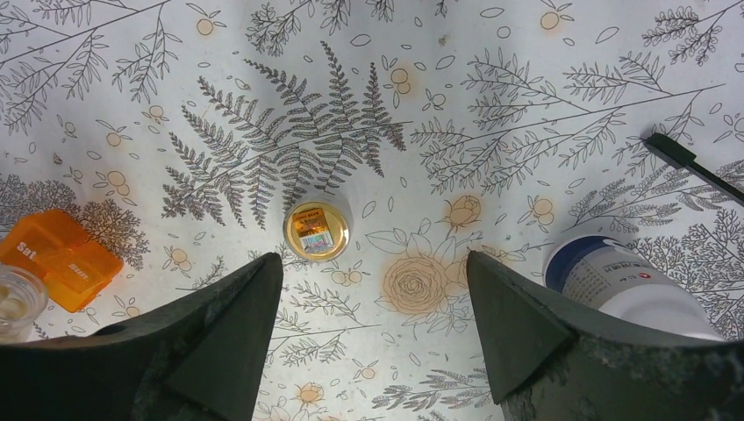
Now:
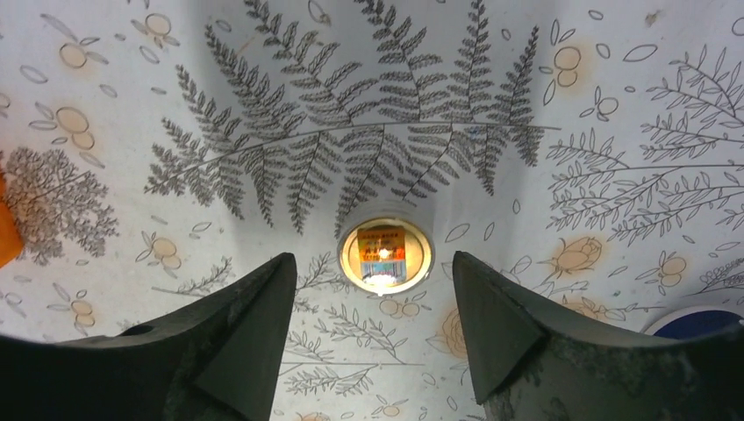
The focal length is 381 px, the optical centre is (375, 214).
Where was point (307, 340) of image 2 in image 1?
[288, 315]
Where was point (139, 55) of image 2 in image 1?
[148, 131]
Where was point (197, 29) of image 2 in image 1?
[177, 109]
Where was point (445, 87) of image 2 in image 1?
[328, 111]
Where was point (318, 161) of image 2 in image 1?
[263, 176]
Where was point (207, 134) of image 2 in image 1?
[193, 171]
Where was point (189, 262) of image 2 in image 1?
[196, 264]
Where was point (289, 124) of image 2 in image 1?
[240, 154]
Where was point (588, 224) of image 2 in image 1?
[461, 185]
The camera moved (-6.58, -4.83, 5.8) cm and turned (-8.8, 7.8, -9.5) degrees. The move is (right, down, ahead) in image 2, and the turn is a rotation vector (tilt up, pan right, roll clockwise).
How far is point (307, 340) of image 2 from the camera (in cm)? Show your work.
In image 1: (288, 315)
Lens distortion: small
Without the rotation = (288, 315) rotated by (8.8, -7.8, 9.5) degrees = (223, 237)
Shift in y = 237 - 340 = -103 px
Pixels from centre = 237 - 214 = 23 px
Depth = (focal length × move down - pixels from centre × move ahead) / shift = (381 × (-4.83) - 23 × 5.8) / (-103) = (-1840.23 - 133.4) / (-103) = -1973.63 / (-103) = 19.2 cm
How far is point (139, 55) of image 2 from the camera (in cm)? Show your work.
In image 1: (148, 131)
Lens distortion: small
Without the rotation = (148, 131) rotated by (8.8, -7.8, 9.5) degrees = (80, 7)
Shift in x = 80 - 139 = -59 px
Pixels from centre = 80 - 375 = -295 px
Depth = (focal length × move right - pixels from centre × move ahead) / shift = (381 × (-6.58) - (-295) × 5.8) / (-59) = (-2506.98 - (-1711)) / (-59) = -795.98 / (-59) = 13.5 cm
